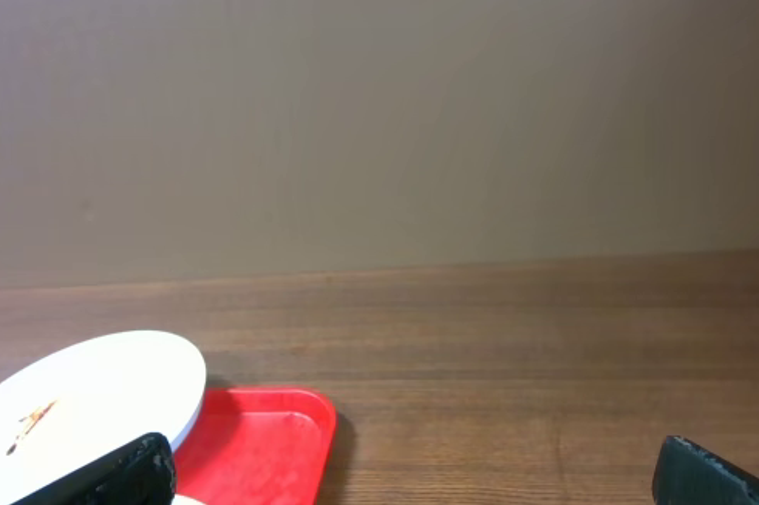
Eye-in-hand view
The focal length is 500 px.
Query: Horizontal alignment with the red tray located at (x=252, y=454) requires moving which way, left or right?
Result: Left.
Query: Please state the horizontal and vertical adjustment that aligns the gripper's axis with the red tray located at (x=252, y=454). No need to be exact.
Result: Move the gripper 116 millimetres to the left and 192 millimetres down.
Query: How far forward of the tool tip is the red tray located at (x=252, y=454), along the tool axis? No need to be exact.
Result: It's 196 millimetres.
